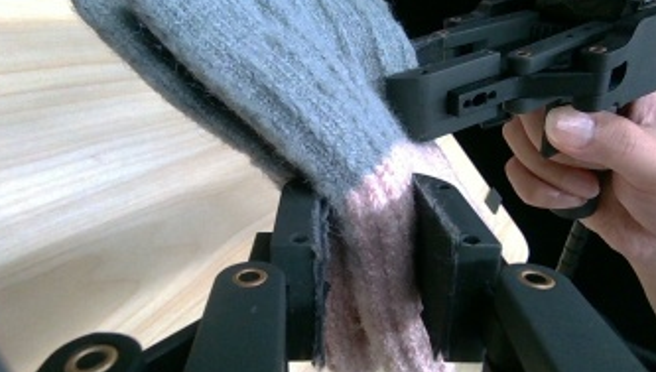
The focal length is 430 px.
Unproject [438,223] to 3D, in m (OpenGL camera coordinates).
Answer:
(0.021, -0.007, -0.082)

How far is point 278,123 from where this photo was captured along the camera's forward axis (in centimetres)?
8.5

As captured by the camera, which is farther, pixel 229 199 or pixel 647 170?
pixel 229 199

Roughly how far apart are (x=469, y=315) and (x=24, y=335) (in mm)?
194

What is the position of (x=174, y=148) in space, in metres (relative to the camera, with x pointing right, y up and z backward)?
(-0.100, 0.024, -0.278)

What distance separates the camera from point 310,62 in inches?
3.76

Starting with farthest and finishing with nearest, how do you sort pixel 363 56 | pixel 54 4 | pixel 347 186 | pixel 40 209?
pixel 54 4
pixel 40 209
pixel 363 56
pixel 347 186

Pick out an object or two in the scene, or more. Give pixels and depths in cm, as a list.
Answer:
- pink cuff (375,272): 9.0 cm

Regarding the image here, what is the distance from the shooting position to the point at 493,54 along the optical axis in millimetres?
143

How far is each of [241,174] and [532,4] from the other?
20.5 centimetres

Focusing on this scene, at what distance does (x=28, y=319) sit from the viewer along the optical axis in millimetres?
187

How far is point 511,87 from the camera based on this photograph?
146 mm

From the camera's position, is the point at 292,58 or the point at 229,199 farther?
the point at 229,199

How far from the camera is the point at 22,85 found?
0.763 ft

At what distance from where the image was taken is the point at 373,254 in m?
0.090

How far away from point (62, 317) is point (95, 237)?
43 millimetres

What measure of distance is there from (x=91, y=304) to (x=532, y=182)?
0.772 feet

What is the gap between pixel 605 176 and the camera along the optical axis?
0.738 feet
